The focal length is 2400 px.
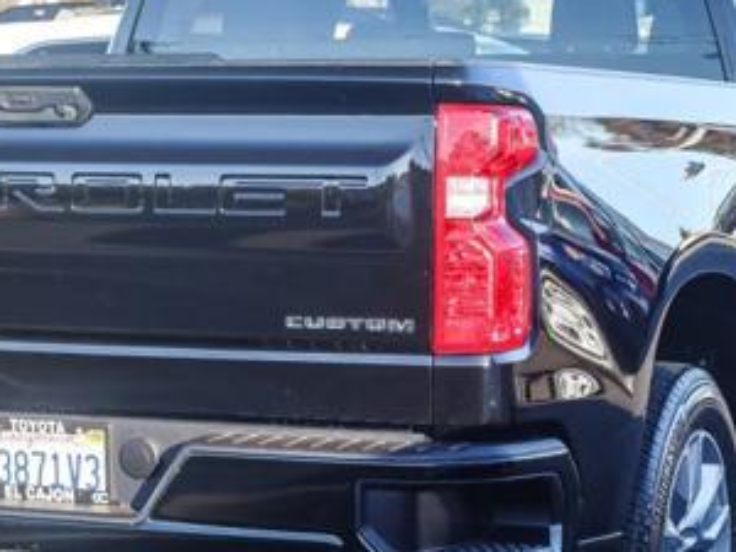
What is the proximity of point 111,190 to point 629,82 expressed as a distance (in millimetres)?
1265

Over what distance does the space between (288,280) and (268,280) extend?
1.6 inches

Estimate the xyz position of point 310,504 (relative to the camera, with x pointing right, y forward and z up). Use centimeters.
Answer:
(-11, 470, -45)

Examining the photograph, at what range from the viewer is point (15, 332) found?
4.94 metres

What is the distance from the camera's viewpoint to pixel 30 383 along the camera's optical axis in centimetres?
492

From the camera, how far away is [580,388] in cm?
493

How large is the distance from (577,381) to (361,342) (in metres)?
0.51

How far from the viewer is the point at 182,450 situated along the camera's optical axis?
15.7 ft

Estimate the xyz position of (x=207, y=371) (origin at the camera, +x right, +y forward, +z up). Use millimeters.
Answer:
(-320, 4775, -191)

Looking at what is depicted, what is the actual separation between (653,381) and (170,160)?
135 cm

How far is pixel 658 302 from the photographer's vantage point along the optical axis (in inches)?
209

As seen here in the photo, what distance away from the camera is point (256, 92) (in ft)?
15.5

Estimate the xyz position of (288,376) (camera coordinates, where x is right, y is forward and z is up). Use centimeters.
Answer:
(-16, 472, -20)

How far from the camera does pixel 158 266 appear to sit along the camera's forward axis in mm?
4779

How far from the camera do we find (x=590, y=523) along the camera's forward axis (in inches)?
197

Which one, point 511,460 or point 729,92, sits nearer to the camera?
point 511,460

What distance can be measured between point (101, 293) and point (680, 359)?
5.79ft

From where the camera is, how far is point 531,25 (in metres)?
6.69

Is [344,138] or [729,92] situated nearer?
[344,138]

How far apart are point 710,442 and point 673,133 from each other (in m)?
0.76

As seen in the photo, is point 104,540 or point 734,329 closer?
point 104,540
